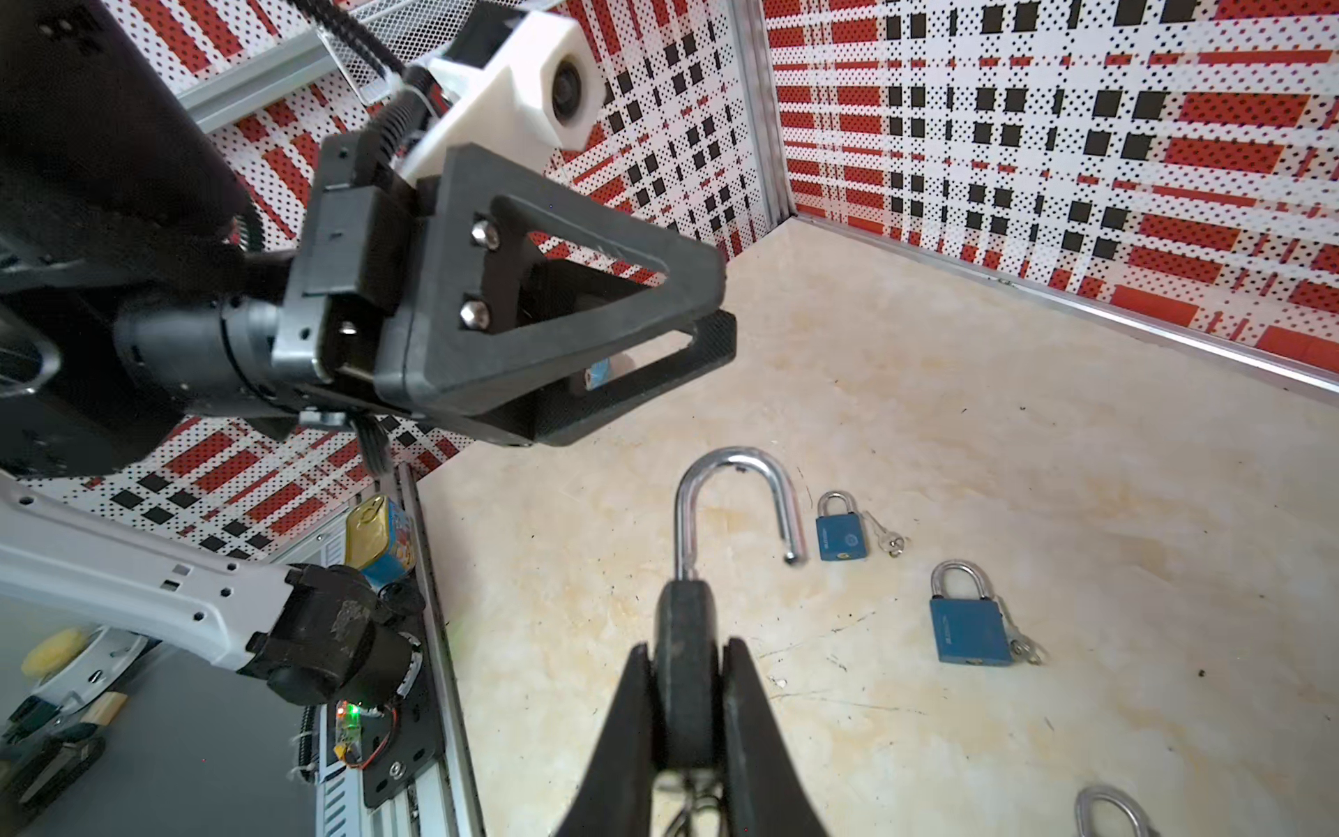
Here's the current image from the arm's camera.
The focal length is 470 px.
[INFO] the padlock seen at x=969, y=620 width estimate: 4.6 cm
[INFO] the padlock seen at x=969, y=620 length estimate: 7.3 cm
